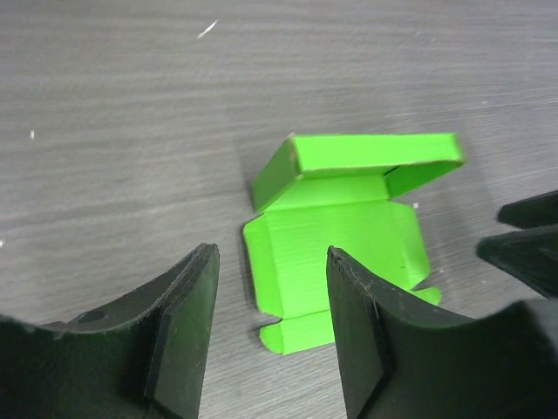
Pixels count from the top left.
<question>How far back from the lens is the spot at pixel 231,57 (cm)? Say it as you would aloud.</question>
<answer>Twenty-nine centimetres</answer>
<question>Depth of the spot at pixel 400,84 from the viewer (cm)? Say it as you would aloud.</question>
<answer>Thirty-five centimetres</answer>
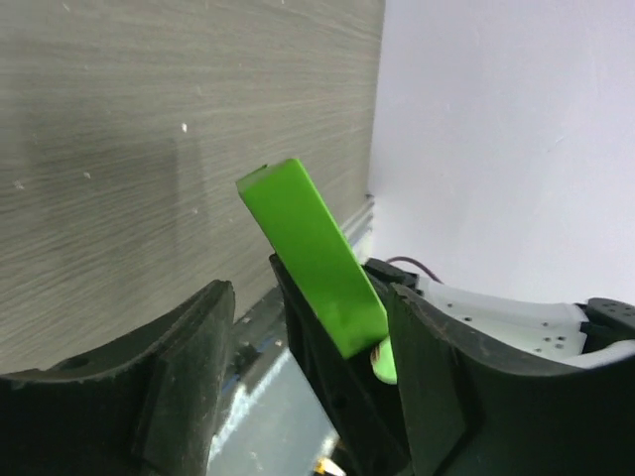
<question>How far back from the lens is the spot at pixel 238,276 (cm)? Say it as you would aloud.</question>
<answer>Thirty-seven centimetres</answer>
<question>Depth of the spot at pixel 168,329 from the viewer (cm)? Say it as you would aloud.</question>
<answer>Nine centimetres</answer>
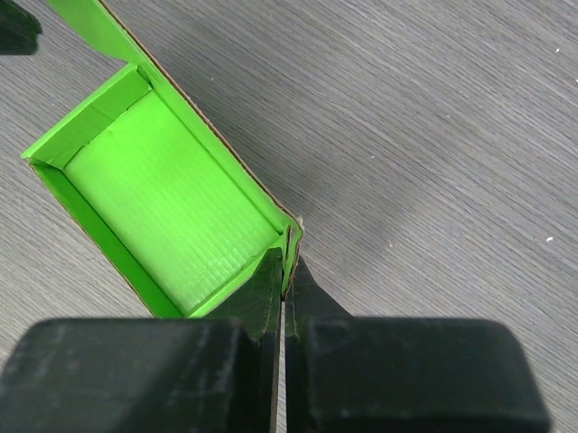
<question>How far back from the lens is the spot at pixel 487,182 (cm)? Say it as you would aloud.</question>
<answer>Twenty centimetres</answer>
<question>Depth of the spot at pixel 148,24 from the viewer (cm)? Say it as you would aloud.</question>
<answer>Twenty-one centimetres</answer>
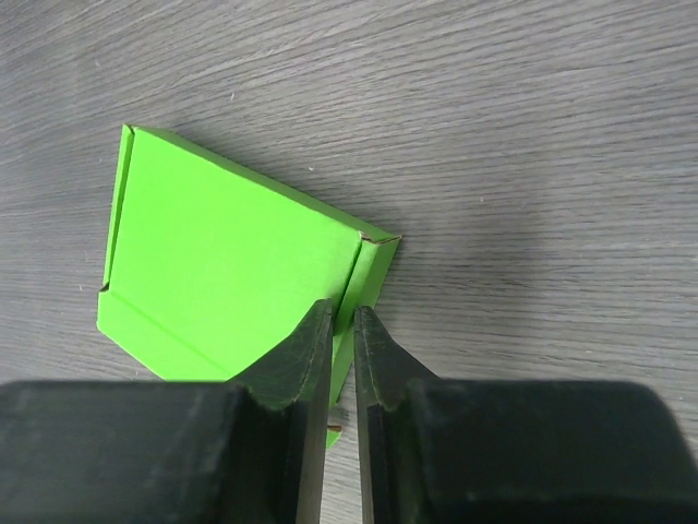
<question>How far back from the lens is the spot at pixel 618,347 (cm)? Say it as you would aloud.</question>
<answer>Thirteen centimetres</answer>
<question>Depth of the spot at pixel 491,143 from the viewer (cm)? Say it as you would aloud.</question>
<answer>Fourteen centimetres</answer>
